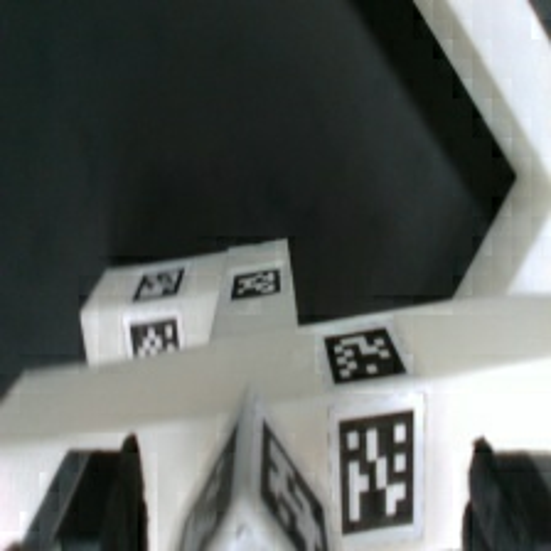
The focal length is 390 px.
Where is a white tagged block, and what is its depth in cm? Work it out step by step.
Location: (257, 296)
Endpoints: (222, 292), (291, 285)
Span in pixels = sqrt((291 - 222)**2 + (292 - 285)**2) = 69 px
Actual span ~ 2.7 cm
Depth = focal length * actual span / span in pixels = 390 * 2.7 / 69 = 15.3 cm
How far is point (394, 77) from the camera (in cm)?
18.8
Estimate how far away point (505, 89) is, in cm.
16.1
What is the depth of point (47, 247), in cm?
19.4
